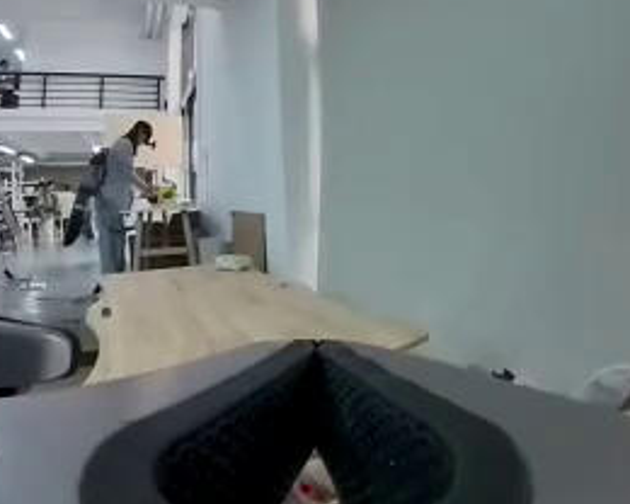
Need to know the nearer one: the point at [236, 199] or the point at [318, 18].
It looks like the point at [318, 18] is nearer.
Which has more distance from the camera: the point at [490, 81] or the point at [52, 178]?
The point at [52, 178] is more distant.
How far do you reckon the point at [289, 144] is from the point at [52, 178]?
approx 3.48m
